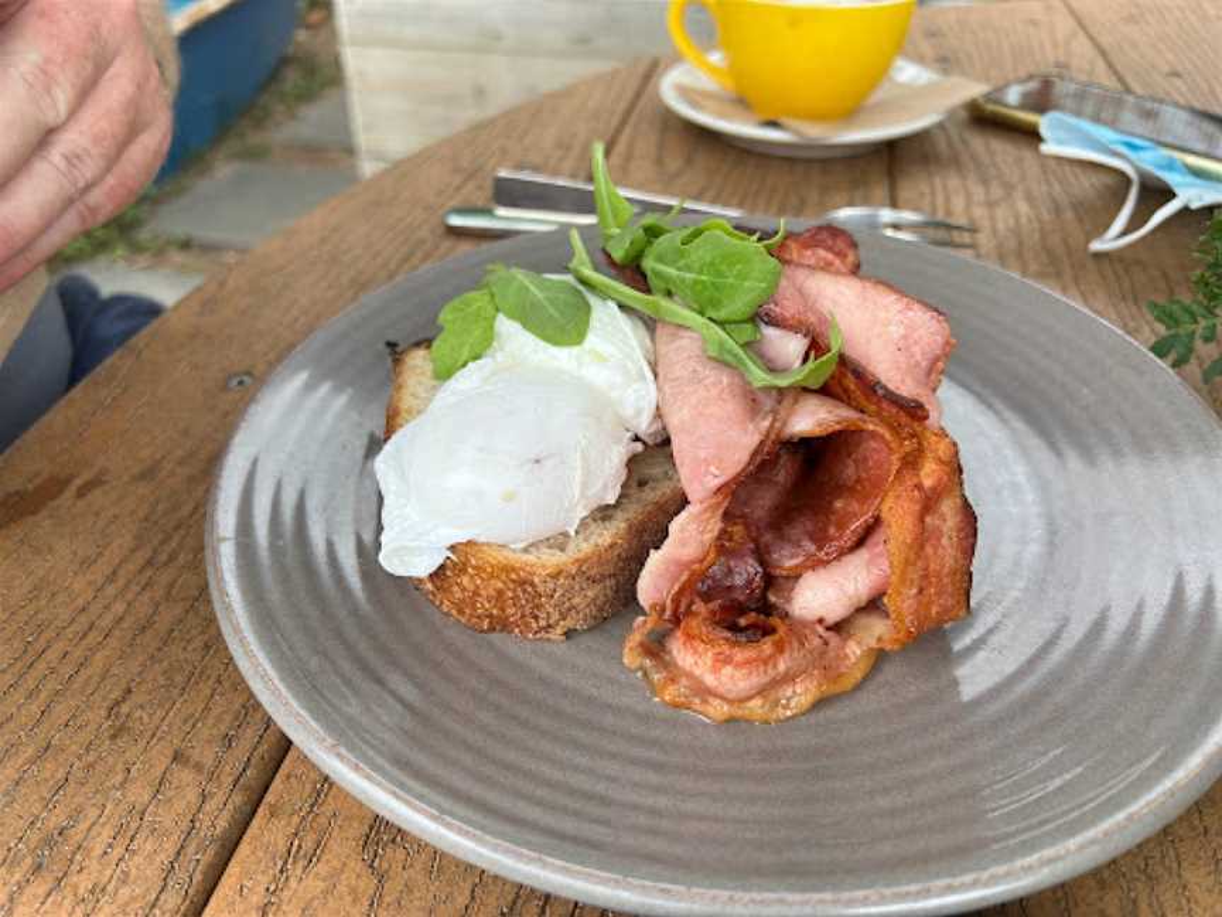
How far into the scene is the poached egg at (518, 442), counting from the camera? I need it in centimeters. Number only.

48.1

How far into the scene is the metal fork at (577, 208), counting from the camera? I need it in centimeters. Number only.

64.6

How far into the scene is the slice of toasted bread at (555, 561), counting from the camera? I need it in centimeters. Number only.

48.5

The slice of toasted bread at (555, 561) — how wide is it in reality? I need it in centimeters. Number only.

8.3

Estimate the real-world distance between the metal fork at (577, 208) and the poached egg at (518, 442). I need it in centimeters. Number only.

18.7

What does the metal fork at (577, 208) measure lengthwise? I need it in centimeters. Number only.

19.8

